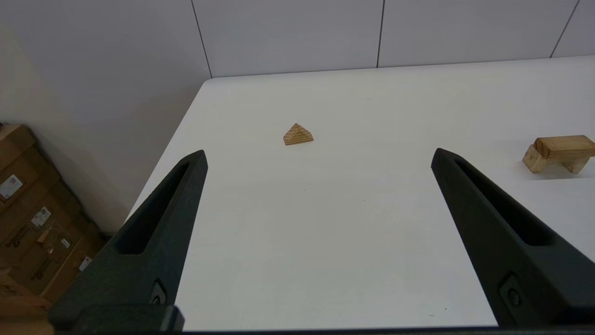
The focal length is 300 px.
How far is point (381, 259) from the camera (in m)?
0.331
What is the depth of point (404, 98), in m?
0.596
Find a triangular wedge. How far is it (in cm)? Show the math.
Pixel: (298, 135)
Opposite edges: (284, 136), (309, 131)
Span in pixels = sqrt((309 - 284)^2 + (136 - 131)^2) = 25 px
Real span: about 4.3 cm
Distance from the camera = focal length * real span / span in pixels = 300 * 4.3 / 25 = 51.6 cm
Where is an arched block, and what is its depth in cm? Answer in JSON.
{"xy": [537, 163], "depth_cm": 40.3}
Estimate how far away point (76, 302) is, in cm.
6.1
